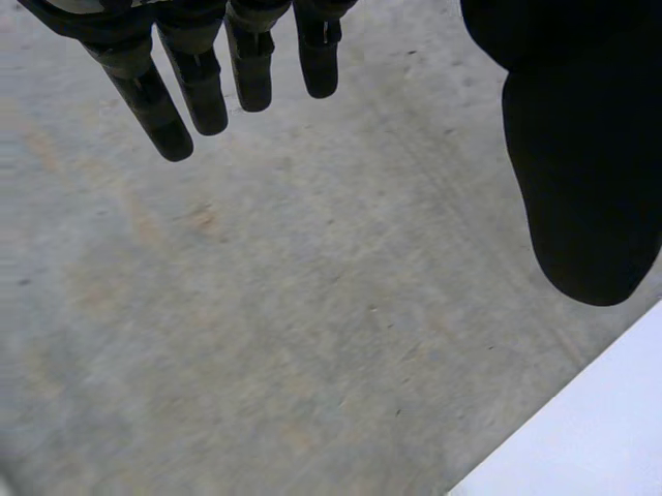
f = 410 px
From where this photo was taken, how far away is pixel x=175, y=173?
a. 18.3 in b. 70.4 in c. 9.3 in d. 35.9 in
a. 18.3 in
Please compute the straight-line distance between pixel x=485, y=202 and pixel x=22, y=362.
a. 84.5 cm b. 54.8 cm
b. 54.8 cm
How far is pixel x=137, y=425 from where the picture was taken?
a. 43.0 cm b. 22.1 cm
a. 43.0 cm
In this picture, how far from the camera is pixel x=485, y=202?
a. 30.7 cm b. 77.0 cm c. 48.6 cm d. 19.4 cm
c. 48.6 cm
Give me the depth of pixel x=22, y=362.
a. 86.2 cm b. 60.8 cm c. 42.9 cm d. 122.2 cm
c. 42.9 cm
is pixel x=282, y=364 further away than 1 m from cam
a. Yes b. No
b. No
